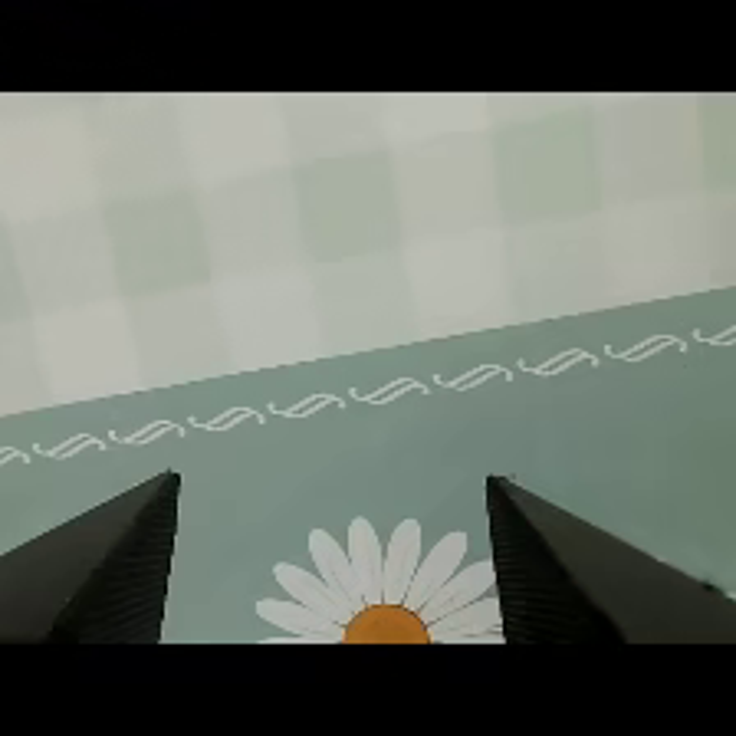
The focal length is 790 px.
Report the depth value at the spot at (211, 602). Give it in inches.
13.8 inches
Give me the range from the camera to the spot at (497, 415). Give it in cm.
32.6 centimetres
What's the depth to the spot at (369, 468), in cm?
33.3 centimetres
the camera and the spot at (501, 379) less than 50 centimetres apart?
yes
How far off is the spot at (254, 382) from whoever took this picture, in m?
0.328 metres
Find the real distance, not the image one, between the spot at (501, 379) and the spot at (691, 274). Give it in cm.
8.4 centimetres
